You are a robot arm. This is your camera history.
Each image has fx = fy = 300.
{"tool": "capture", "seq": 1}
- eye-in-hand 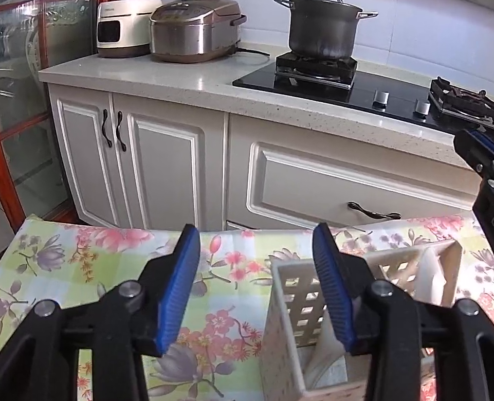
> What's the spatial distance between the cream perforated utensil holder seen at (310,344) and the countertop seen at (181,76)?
~0.708 m
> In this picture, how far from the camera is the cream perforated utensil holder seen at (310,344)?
~0.254 m
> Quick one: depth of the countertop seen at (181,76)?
~0.737 m
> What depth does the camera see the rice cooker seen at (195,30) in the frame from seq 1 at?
~0.775 m
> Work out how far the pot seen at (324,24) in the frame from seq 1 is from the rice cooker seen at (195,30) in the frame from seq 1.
~0.380 m
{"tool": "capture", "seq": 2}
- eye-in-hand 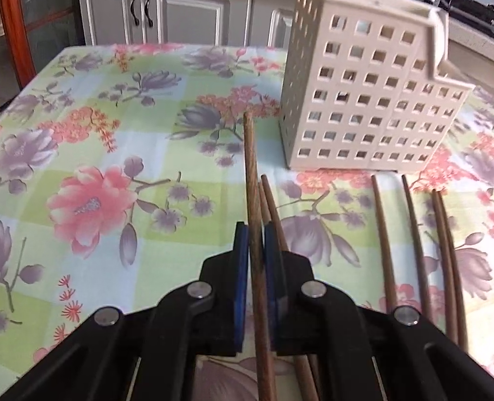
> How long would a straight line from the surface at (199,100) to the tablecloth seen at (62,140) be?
~0.153 m
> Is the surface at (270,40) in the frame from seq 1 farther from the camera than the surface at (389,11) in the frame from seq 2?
yep
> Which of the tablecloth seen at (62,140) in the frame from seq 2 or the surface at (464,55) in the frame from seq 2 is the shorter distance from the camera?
the tablecloth seen at (62,140) in the frame from seq 2
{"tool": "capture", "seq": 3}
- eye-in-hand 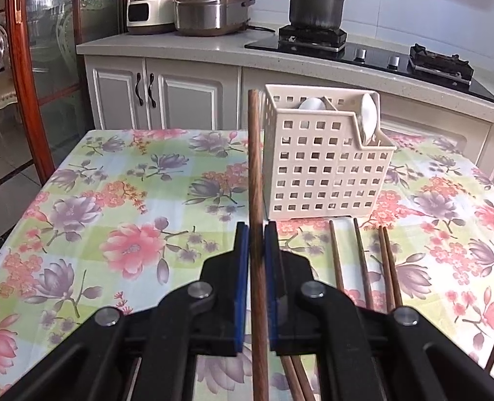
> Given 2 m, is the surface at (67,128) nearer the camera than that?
yep
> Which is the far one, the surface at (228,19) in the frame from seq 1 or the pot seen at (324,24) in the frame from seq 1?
the surface at (228,19) in the frame from seq 1
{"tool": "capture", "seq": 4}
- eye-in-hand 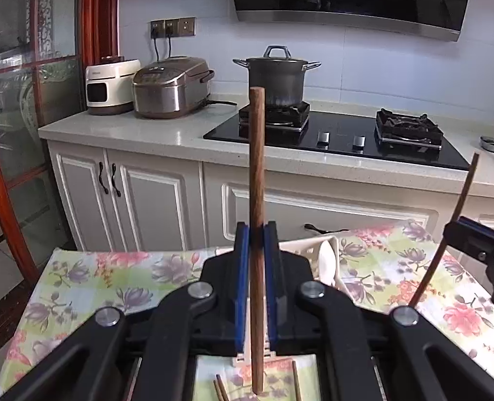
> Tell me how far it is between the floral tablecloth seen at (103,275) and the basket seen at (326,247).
~0.389 m
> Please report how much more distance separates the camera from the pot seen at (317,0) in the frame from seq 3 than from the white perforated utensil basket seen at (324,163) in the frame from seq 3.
~0.465 m
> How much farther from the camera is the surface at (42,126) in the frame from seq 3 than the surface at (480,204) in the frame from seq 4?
0.469 m
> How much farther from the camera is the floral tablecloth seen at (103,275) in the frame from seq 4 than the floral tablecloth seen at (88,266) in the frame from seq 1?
0.157 m
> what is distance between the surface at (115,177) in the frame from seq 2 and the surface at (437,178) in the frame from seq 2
~0.307 m
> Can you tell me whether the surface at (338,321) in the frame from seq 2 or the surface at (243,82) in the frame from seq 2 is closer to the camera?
the surface at (338,321) in the frame from seq 2
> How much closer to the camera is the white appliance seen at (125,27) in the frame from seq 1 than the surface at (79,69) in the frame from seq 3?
0.381 m
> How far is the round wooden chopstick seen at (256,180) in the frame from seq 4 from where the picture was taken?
~0.117 m
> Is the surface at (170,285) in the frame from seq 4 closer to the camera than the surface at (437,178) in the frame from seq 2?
nope
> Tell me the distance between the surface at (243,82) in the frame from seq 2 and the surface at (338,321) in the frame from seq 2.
~0.323 m
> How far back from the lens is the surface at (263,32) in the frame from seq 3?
~1.086 m
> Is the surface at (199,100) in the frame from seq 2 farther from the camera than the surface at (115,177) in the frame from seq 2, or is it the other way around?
the surface at (199,100) in the frame from seq 2
